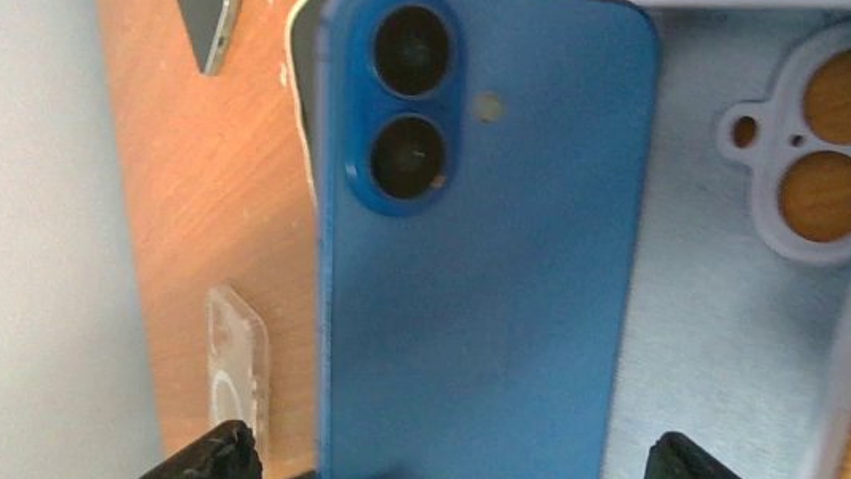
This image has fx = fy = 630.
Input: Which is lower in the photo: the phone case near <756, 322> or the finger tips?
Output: The finger tips are lower in the photo.
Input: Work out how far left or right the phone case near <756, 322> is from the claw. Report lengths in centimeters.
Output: Looks like 6.0 cm to the right.
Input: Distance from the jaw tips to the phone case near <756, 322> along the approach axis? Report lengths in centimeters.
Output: 3.3 cm in the pointing direction.
